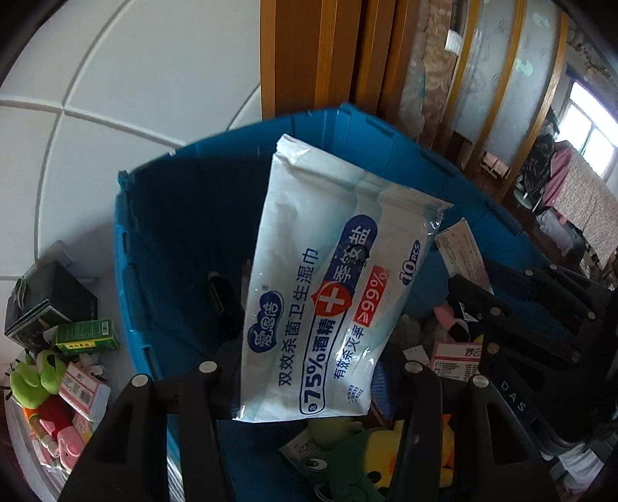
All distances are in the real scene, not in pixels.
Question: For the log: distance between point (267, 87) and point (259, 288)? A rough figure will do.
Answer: 51 cm

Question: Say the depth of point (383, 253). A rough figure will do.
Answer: 8 cm

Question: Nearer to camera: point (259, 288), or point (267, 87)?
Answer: point (259, 288)

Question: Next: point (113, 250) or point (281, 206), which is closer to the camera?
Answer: point (281, 206)

